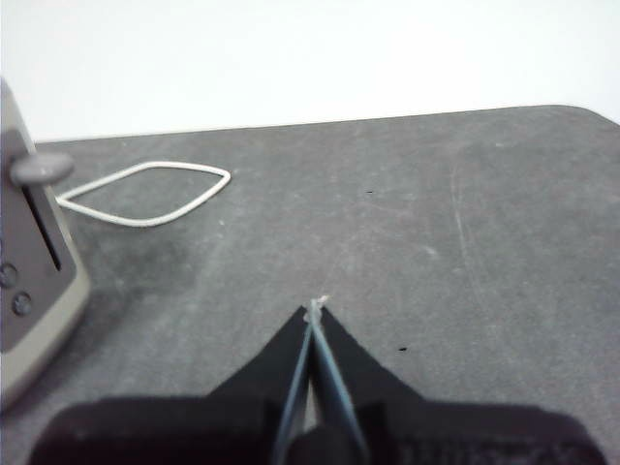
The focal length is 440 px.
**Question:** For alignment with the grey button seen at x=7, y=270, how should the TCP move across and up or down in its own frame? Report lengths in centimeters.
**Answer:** 17.8 cm left / 4.0 cm down.

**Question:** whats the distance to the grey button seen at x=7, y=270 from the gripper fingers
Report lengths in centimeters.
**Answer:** Approx. 21.4 cm.

